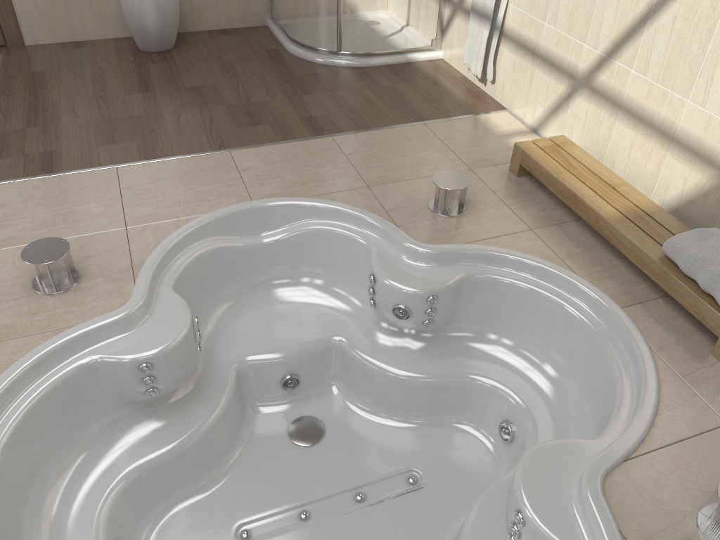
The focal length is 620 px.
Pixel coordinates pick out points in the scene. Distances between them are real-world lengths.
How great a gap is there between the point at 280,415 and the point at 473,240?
1.04 meters

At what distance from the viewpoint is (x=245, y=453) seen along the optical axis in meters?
2.37

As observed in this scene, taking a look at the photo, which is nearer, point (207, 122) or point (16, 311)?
point (16, 311)

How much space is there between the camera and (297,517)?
2.19m

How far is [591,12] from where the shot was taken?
8.64 feet

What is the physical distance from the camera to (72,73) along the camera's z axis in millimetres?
3543

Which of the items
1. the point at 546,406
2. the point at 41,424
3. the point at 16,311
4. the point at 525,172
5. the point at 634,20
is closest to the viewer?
the point at 41,424

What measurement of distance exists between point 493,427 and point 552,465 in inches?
29.2

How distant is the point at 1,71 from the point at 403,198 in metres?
2.53

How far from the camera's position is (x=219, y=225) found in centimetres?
247

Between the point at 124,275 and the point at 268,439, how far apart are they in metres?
0.83

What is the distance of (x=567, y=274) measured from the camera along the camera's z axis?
223 centimetres

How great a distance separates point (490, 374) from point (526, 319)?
25 cm

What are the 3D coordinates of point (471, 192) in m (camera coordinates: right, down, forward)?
(0.48, -0.33, 2.68)

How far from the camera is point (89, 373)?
195 cm

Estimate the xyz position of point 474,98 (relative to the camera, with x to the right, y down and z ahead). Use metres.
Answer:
(0.64, -0.95, 3.46)

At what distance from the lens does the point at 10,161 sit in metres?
2.75

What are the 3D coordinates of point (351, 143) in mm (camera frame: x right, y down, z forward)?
(-42, -610, 2997)

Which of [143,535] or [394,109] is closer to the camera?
[143,535]

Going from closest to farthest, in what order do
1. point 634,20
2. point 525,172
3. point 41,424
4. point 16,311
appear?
point 41,424 → point 16,311 → point 634,20 → point 525,172

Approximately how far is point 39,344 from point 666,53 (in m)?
2.39

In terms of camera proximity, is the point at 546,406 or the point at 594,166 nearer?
the point at 546,406

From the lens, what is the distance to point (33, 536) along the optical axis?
1779mm
